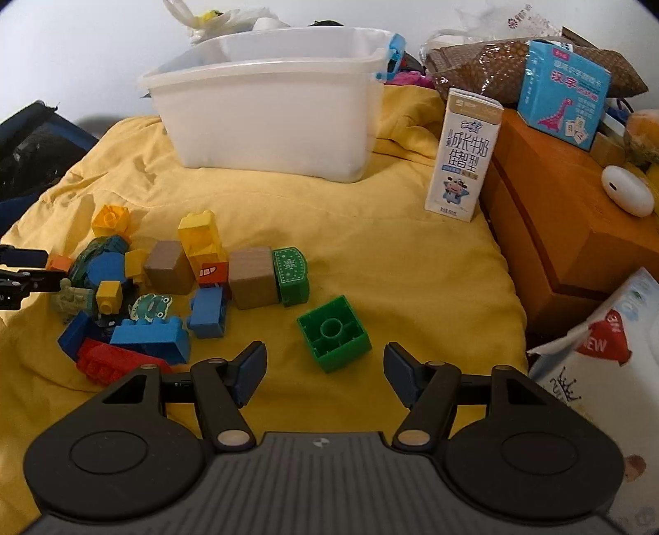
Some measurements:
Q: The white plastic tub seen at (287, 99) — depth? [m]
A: approx. 0.240 metres
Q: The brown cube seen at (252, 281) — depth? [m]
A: approx. 0.186 metres
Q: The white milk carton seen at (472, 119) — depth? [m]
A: approx. 0.209 metres
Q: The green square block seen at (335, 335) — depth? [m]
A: approx. 0.160 metres
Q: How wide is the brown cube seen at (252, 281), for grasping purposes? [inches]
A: approx. 1.2 inches
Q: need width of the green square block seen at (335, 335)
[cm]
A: approx. 3.0 centimetres
